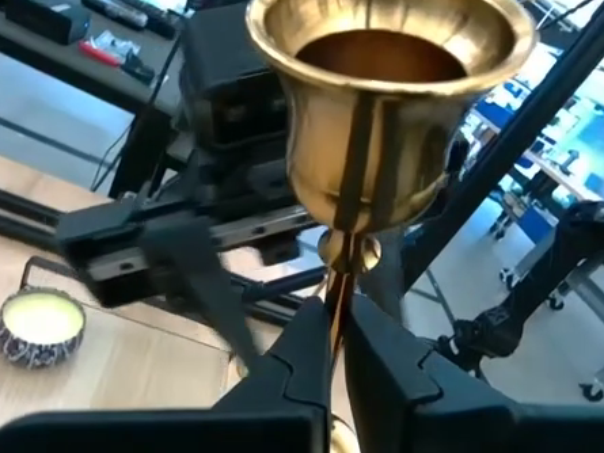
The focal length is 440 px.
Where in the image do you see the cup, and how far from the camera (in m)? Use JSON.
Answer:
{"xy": [338, 292], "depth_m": 0.097}

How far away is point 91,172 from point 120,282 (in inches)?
89.75

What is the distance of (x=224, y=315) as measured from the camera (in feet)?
0.529

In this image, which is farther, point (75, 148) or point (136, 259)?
point (75, 148)

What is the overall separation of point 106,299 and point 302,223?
98mm

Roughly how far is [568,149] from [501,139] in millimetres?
4501

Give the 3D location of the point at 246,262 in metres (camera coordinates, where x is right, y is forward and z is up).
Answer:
(-0.103, 0.803, -0.066)

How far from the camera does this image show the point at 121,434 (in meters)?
0.035

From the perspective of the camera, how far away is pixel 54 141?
2274mm

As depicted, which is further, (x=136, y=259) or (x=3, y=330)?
(x=3, y=330)

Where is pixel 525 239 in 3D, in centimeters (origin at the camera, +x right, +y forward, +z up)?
(215.1, 427.6, -12.5)

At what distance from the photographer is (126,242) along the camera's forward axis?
182 millimetres

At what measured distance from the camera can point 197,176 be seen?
18.8cm

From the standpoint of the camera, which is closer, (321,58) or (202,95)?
(321,58)

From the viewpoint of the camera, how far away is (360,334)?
8.3 cm

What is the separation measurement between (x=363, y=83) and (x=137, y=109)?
0.894 meters

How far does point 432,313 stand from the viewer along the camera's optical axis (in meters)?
2.797

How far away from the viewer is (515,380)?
2.702 m
